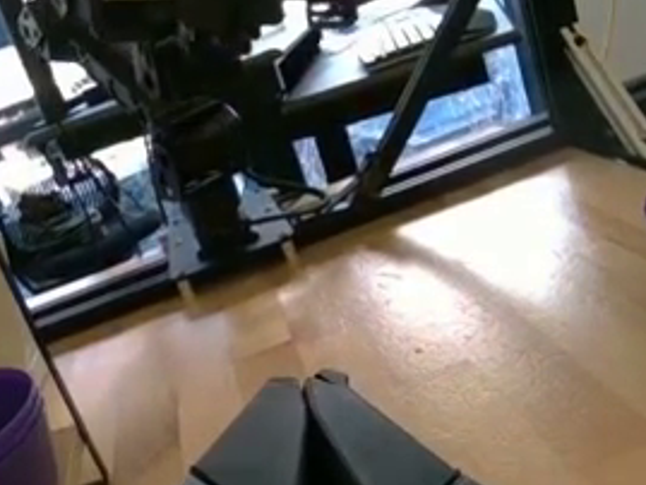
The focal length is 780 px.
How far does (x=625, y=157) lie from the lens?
2.459 ft

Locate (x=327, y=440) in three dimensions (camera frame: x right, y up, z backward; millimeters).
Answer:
(0, -21, -83)

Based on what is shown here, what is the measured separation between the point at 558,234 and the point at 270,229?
279 millimetres

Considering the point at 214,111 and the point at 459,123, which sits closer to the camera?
the point at 214,111

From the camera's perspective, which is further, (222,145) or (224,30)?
(222,145)

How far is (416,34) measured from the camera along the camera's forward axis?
1245mm

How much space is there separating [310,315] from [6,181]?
2.829 metres

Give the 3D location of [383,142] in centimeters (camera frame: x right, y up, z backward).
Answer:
(5.6, 9.7, -77.7)

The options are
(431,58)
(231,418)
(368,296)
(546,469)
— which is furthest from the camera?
(431,58)

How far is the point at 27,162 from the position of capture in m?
3.120

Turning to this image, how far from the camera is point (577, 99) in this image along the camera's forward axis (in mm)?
776

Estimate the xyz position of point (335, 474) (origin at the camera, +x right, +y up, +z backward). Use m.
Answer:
(0.001, -0.024, -0.080)

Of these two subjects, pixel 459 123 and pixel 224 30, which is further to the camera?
pixel 459 123

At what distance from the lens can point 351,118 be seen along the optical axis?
117.2 cm

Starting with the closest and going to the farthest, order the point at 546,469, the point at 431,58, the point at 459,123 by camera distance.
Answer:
the point at 546,469 → the point at 431,58 → the point at 459,123

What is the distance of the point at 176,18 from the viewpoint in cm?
55.1

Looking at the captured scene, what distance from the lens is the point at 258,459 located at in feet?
0.246

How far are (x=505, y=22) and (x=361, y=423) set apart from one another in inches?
40.59

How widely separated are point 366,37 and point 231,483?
4.627 feet

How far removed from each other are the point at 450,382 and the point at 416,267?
194mm

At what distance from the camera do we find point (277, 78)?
1.166 m

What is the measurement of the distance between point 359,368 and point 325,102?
0.692 meters

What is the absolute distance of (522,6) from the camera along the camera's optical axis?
761 mm
